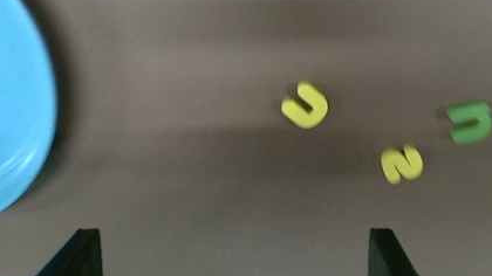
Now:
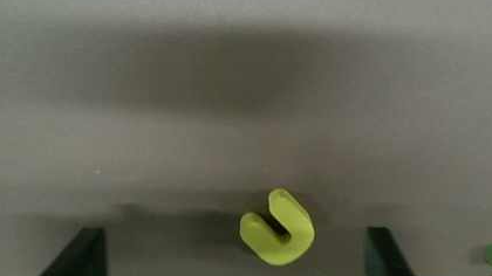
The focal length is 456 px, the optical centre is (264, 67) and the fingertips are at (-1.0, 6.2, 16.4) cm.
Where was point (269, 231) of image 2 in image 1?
[299, 107]
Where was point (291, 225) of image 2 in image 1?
[312, 102]
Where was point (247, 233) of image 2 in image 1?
[286, 108]
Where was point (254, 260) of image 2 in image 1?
[293, 127]
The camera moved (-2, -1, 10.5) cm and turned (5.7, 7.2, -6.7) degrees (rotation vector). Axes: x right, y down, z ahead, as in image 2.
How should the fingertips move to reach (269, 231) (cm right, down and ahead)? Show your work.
Match in image 1: (299, 107)
Lens distortion: small
Corrected for the turn = (299, 107) rotated by (-5.7, -7.2, 6.7) degrees = (234, 154)
Disparity in y = 154 - 231 = -77 px
Pixels from centre = 154 - 67 = 87 px
Depth = (focal length * move down - pixels from centre * move ahead) / disparity = (456 * (-1) - 87 * 10.5) / (-77) = (-456 - 913.5) / (-77) = -1369.5 / (-77) = 17.8 cm
Right of the camera = (x - centre x) * depth / focal length = (269 - 264) * 17.8 / 456 = 0.2 cm
Down from the camera = (y - centre y) * depth / focal length = (231 - 67) * 17.8 / 456 = 6.4 cm
From the fingertips = (right, down, depth) - fingertips = (0.2, 6.4, 17.8) - (-1.0, 6.2, 16.4) = (1.2, 0.2, 1.4) cm
Between the fingers? maybe
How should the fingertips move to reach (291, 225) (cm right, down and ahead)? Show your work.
Match in image 1: (312, 102)
Lens distortion: small
Corrected for the turn = (312, 102) rotated by (-5.7, -7.2, 6.7) degrees = (248, 150)
Disparity in y = 150 - 225 = -75 px
Pixels from centre = 150 - 67 = 83 px
Depth = (focal length * move down - pixels from centre * move ahead) / disparity = (456 * (-1) - 83 * 10.5) / (-75) = (-456 - 871.5) / (-75) = -1327.5 / (-75) = 17.7 cm
Right of the camera = (x - centre x) * depth / focal length = (291 - 264) * 17.7 / 456 = 1.0 cm
Down from the camera = (y - centre y) * depth / focal length = (225 - 67) * 17.7 / 456 = 6.1 cm
From the fingertips = (right, down, depth) - fingertips = (1.0, 6.1, 17.7) - (-1.0, 6.2, 16.4) = (2.0, -0.1, 1.3) cm
Between the fingers? maybe
